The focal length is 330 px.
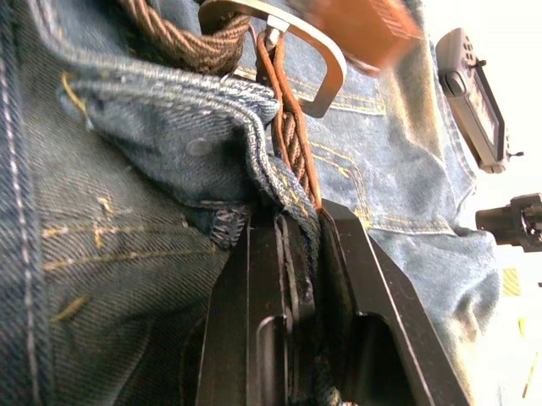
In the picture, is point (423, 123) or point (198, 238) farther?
point (423, 123)

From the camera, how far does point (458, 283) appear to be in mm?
239

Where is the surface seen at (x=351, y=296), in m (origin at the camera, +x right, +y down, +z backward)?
(0.015, 0.018, -0.061)

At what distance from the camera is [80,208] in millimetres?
78

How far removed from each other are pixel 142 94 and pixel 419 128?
0.270 m

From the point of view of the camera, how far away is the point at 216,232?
0.095 m

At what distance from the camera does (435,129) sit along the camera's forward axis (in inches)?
11.37

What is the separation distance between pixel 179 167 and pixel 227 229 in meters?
0.022

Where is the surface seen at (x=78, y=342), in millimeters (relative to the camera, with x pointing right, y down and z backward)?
(-41, 30, -70)

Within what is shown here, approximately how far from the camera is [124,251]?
83mm

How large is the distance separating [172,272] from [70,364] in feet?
0.102

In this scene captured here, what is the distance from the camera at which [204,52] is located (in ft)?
0.258

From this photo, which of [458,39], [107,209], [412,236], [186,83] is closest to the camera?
[186,83]

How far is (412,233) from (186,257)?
0.177m

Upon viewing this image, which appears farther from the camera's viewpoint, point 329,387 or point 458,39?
point 458,39

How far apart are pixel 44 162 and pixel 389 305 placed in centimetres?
7.9

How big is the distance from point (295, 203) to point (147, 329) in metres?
0.049

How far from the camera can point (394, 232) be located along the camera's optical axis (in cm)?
21.2

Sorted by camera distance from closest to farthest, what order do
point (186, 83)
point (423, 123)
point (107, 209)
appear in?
point (186, 83) < point (107, 209) < point (423, 123)

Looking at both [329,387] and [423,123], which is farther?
[423,123]

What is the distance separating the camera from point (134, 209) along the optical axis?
8.9 centimetres

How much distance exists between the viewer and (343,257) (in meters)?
0.067

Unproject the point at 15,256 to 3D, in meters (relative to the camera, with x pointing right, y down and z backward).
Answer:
(-0.051, 0.011, -0.065)
